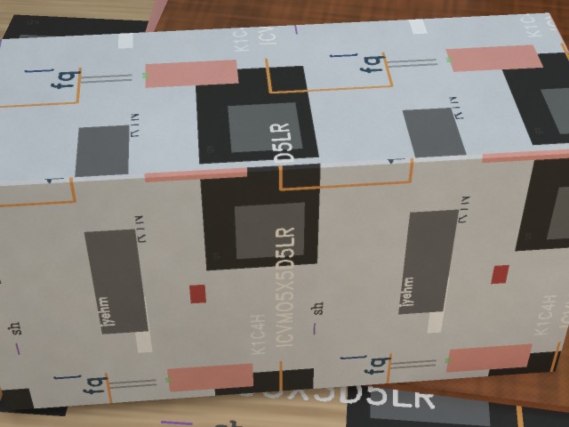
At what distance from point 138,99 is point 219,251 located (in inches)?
1.82

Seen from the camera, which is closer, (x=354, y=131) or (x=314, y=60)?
(x=354, y=131)

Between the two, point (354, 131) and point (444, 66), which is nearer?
point (354, 131)

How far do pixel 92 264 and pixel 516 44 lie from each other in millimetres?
135

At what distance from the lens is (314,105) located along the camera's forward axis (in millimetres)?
283

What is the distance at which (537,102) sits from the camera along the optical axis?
28.4 centimetres

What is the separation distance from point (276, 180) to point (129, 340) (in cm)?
7.2

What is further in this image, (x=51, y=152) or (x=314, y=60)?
(x=314, y=60)

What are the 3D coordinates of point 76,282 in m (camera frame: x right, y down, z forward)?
(-0.056, 0.019, 0.286)

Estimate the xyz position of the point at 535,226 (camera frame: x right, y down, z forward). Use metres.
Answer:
(0.068, 0.003, 0.287)

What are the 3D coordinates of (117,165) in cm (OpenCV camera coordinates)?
(-4.2, -1.2, 26.5)

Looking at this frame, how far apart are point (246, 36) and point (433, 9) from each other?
0.200 metres

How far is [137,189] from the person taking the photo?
0.871 feet

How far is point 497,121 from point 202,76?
8.1cm

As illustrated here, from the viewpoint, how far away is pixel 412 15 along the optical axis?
0.482 metres

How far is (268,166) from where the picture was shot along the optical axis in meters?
0.265

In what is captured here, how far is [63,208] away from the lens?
0.878ft

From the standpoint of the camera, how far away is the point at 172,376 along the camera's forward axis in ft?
1.042

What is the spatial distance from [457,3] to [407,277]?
0.751 ft

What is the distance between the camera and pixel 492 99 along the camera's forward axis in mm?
286

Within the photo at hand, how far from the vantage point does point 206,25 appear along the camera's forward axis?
476 mm
